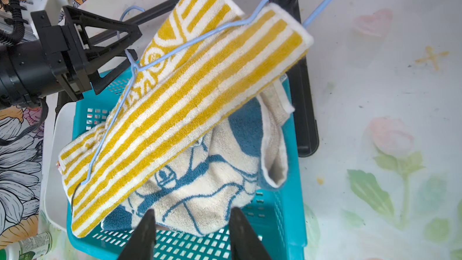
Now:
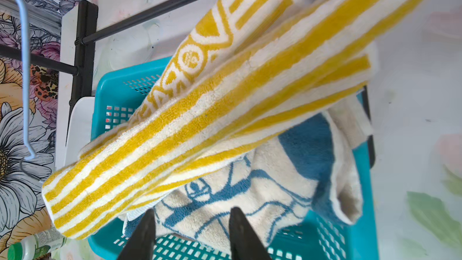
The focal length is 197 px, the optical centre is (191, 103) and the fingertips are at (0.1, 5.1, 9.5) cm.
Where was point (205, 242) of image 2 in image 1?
[171, 224]
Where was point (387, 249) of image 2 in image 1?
[331, 222]
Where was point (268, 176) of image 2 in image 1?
[224, 160]
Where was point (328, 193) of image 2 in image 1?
[260, 164]
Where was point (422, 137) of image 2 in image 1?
[356, 121]
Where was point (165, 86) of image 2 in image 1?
[134, 84]
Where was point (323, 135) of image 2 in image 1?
[258, 117]
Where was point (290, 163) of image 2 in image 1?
[237, 144]
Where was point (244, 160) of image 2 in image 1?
[202, 145]
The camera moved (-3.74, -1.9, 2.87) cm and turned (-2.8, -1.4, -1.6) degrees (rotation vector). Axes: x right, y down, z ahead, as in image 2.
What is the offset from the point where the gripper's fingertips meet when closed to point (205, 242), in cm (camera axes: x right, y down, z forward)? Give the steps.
In image 1: (171, 224)
Lens distortion: small
With the camera's turn undone = (171, 224) rotated by (2.8, 1.4, 1.6) degrees = (173, 210)
Shift in x = 173 - 205 = -32 px
Pixels from centre = 173 - 191 = -18 px
Depth = (focal length × move right - pixels from centre × move ahead) / shift = (197 × (-3.74) - (-18) × 2.87) / (-32) = (-736.78 - (-51.66)) / (-32) = -685.12 / (-32) = 21.4 cm
Right of the camera ≈ 1.6 cm
Down from the camera ≈ 14.1 cm
From the fingertips = (right, down, depth) - fingertips = (1.6, 14.1, 21.4) - (0.1, 5.1, 9.5) = (1.5, 9.0, 11.9) cm
Between the fingers? no
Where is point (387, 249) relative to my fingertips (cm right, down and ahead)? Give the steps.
In image 1: (331, 222)
Lens distortion: small
With the camera's turn undone = (331, 222) rotated by (2.8, 1.4, 1.6) degrees = (331, 215)
Shift in x = 331 - 387 = -56 px
Pixels from centre = 331 - 191 = 140 px
Depth = (focal length × move right - pixels from centre × move ahead) / shift = (197 × (-3.74) - 140 × 2.87) / (-56) = (-736.78 - 401.8) / (-56) = -1138.58 / (-56) = 20.3 cm
Right of the camera ≈ 20.3 cm
Down from the camera ≈ 14.0 cm
From the fingertips = (right, down, depth) - fingertips = (20.3, 14.0, 20.3) - (0.1, 5.1, 9.5) = (20.2, 8.9, 10.8) cm
Between the fingers? no
